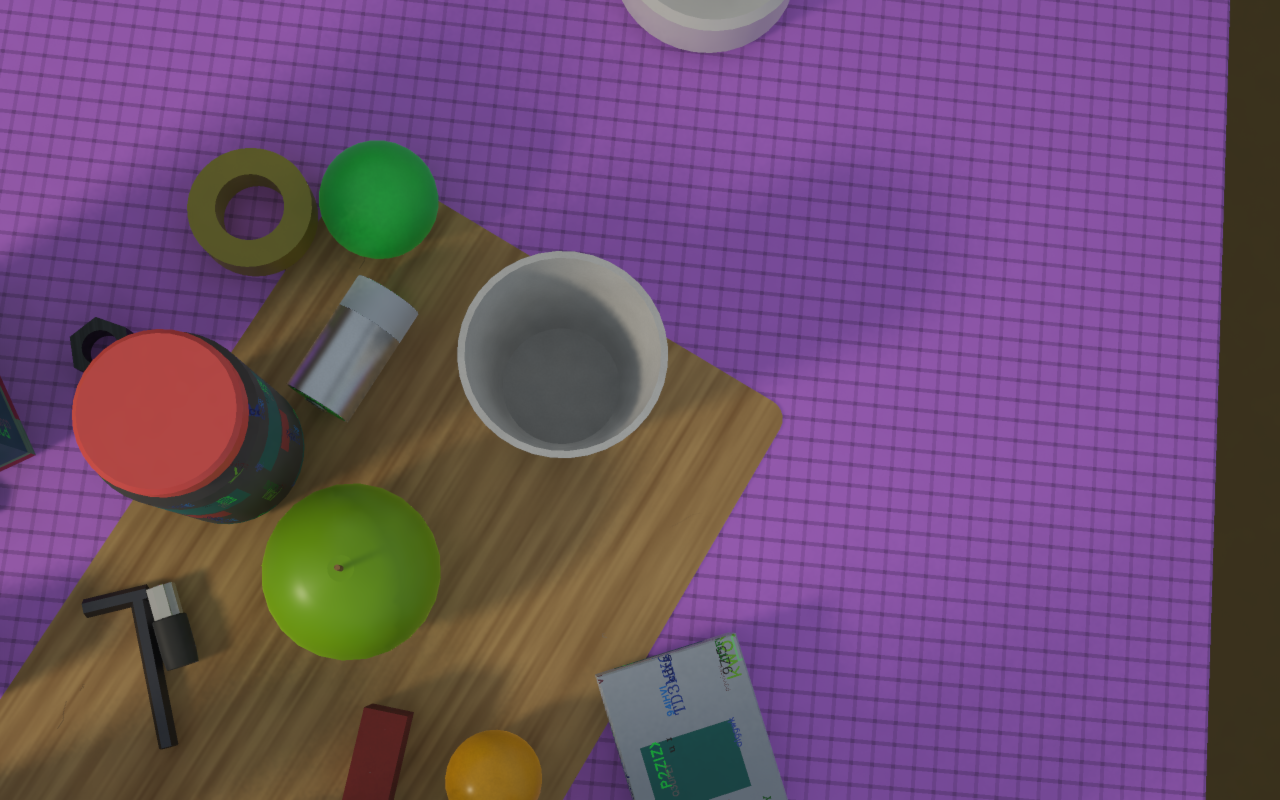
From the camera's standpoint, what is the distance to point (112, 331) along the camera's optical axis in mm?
668

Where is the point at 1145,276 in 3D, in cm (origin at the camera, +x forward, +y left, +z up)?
(71.7, -25.3, 6.2)

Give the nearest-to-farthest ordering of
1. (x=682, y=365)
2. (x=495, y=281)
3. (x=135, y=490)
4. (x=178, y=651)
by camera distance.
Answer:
1. (x=135, y=490)
2. (x=495, y=281)
3. (x=178, y=651)
4. (x=682, y=365)

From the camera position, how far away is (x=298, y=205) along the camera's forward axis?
0.68 metres

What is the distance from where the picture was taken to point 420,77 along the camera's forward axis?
710mm

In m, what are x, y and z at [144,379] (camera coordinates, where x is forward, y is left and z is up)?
(0.547, 0.189, 0.008)

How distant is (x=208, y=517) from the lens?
2.040 ft

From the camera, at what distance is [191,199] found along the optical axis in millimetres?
673

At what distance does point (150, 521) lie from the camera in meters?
0.67

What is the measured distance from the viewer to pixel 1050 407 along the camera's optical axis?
704 millimetres

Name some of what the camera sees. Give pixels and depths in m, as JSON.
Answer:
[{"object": "plug", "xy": [172, 627], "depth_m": 0.648}, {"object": "cup", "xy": [562, 354], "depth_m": 0.688}]

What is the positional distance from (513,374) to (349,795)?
20.5cm

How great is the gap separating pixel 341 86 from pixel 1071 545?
0.42 meters

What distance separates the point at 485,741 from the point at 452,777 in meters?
0.02

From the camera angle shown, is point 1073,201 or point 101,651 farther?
point 1073,201

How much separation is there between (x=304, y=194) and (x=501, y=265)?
0.323 feet

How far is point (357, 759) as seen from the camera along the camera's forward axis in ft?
2.06

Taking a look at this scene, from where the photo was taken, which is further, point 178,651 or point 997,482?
point 997,482
